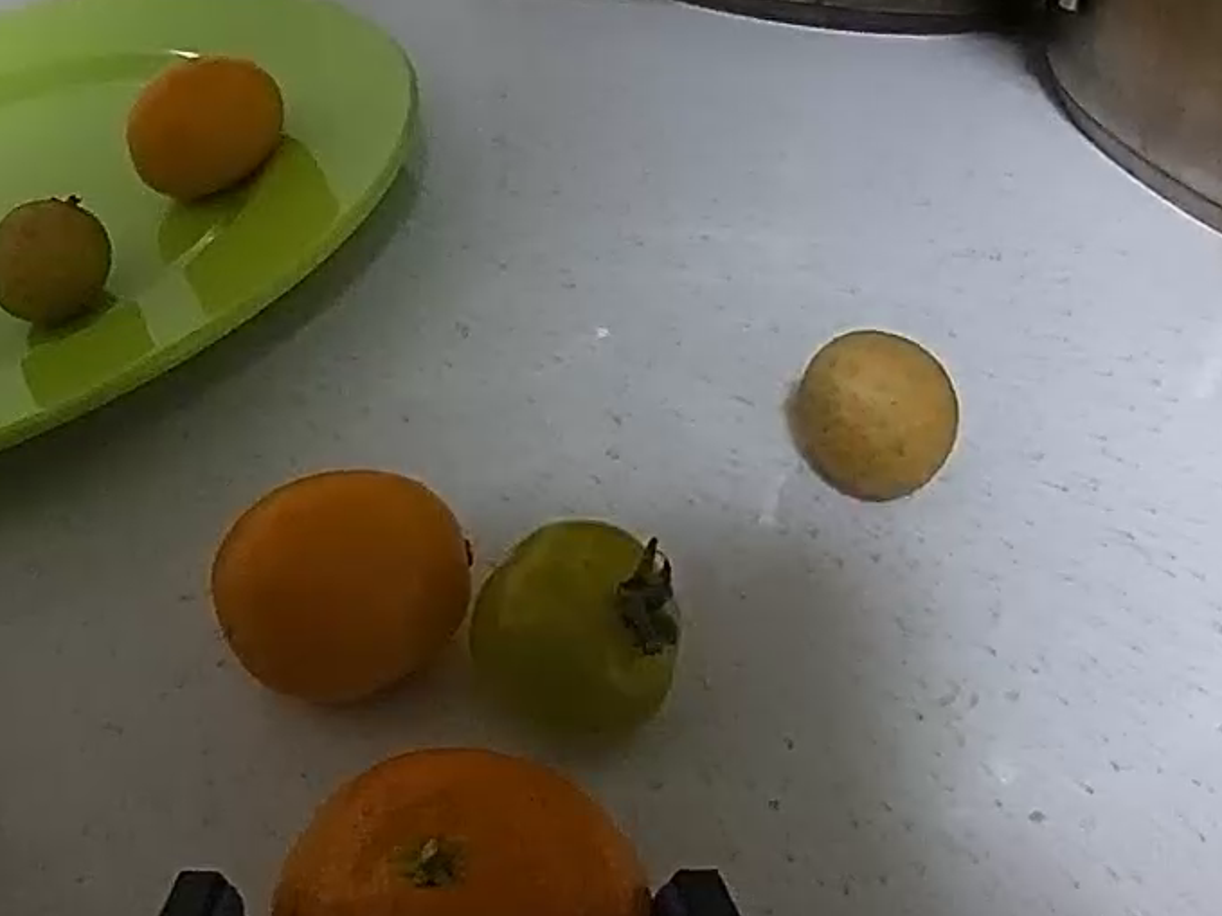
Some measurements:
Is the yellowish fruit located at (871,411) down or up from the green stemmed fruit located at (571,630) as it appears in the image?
up
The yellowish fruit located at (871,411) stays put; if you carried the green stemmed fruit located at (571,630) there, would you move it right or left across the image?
right
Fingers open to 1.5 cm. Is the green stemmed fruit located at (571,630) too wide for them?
yes
